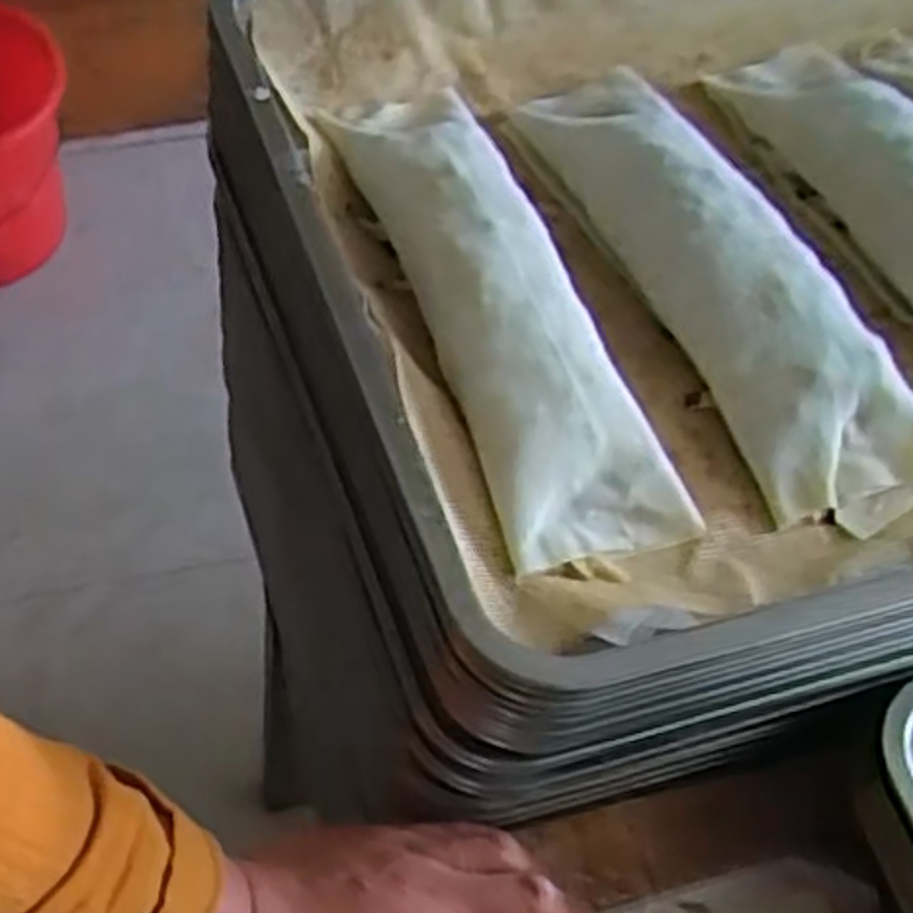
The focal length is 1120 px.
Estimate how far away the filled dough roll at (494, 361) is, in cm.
48.0
